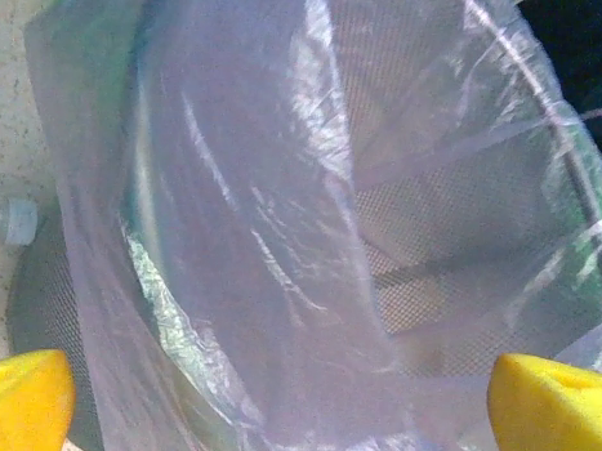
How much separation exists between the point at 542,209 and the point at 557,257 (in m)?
0.028

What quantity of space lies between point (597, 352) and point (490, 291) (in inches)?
2.69

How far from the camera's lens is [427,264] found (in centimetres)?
34.1

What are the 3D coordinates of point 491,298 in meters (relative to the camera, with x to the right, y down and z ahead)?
(0.114, 0.043, 0.310)

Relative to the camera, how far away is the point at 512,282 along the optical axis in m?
0.304

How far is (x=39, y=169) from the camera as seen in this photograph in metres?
0.363

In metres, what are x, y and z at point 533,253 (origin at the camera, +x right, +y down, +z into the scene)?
(0.135, 0.016, 0.301)

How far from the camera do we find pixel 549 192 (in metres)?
0.291

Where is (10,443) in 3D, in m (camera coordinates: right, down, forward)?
(-0.043, 0.033, 0.074)

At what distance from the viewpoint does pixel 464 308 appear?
319mm

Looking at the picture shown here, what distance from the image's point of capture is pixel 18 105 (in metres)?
0.365

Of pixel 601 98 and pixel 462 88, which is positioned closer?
pixel 462 88

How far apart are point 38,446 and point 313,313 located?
0.060 m

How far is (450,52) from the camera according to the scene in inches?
9.80

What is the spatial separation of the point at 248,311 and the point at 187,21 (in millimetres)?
69

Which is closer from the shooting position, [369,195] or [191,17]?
[191,17]

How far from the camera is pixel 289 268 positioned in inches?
4.54

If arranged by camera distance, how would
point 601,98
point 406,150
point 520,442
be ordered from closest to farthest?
point 520,442 → point 406,150 → point 601,98

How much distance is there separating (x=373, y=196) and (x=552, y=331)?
0.130m

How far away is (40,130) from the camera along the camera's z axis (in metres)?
0.371

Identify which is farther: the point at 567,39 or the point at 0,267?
the point at 567,39

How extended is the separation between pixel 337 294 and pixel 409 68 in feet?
0.584

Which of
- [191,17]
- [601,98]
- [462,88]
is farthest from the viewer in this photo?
[601,98]
